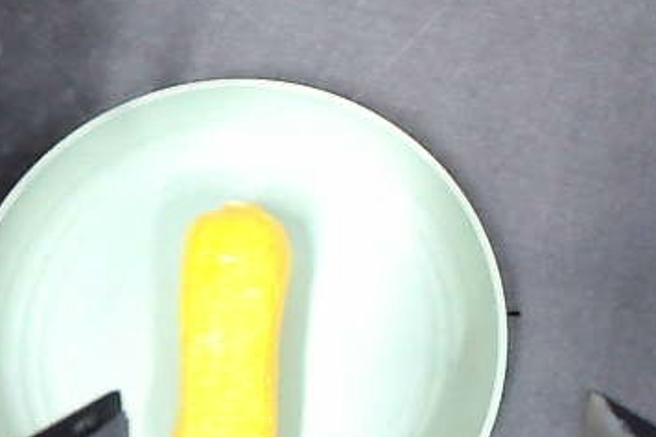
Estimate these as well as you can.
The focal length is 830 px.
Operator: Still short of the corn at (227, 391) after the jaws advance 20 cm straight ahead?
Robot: Nope.
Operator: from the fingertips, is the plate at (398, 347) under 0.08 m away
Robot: Nope.
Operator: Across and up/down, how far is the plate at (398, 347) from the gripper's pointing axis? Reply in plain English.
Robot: The sideways and vertical offset from the gripper's axis to the plate at (398, 347) is 1.7 cm to the right and 8.0 cm down.
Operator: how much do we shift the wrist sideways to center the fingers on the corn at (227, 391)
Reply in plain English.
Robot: The left/right displacement of the corn at (227, 391) relative to the tool tip is 4.4 cm to the left.
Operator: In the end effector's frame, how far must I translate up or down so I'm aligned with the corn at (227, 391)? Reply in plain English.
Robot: The up/down offset of the corn at (227, 391) from the tool axis, in the end effector's frame, is 7.5 cm down.
